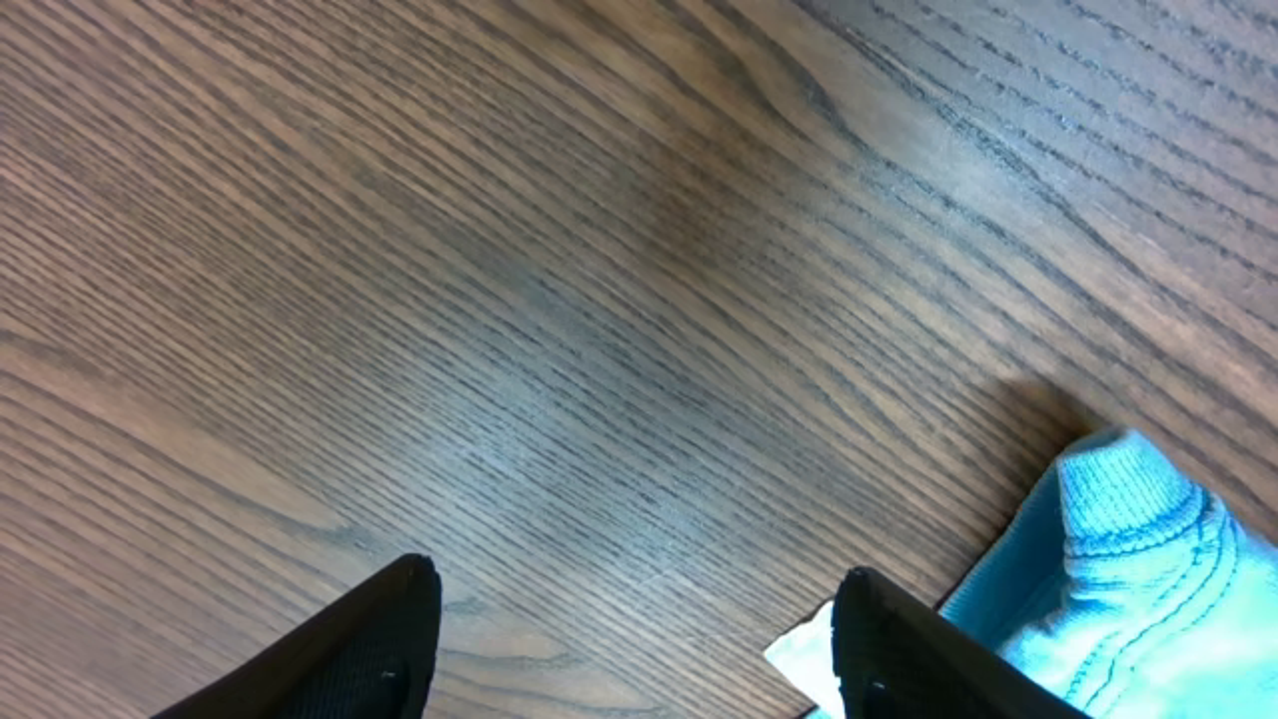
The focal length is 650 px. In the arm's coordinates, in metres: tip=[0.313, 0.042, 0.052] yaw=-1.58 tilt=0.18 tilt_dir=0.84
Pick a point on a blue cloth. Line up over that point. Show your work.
Blue cloth: pixel (1115, 596)
Where the gripper would land: (673, 422)
Error right in the picture ~ 0.090 m
Error up in the picture ~ -0.021 m
Picture right, in the arm's axes = (cos(yaw), sin(yaw)) = (cos(-1.58), sin(-1.58)) = (-0.009, -1.000)
Picture up, in the arm's axes = (-sin(yaw), cos(yaw)) = (1.000, -0.009)
Move = error right * picture right + error up * picture up = 0.090 * (-0.009, -1.000) + (-0.021) * (1.000, -0.009) = (-0.022, -0.090) m
Goal = tip + move = (0.313, 0.042) + (-0.022, -0.090) = (0.291, -0.048) m
Distance to move = sqrt((-0.022)**2 + (-0.090)**2) = 0.093 m
Lined up before the move (within 0.02 m)? 0.093 >= 0.02, so no
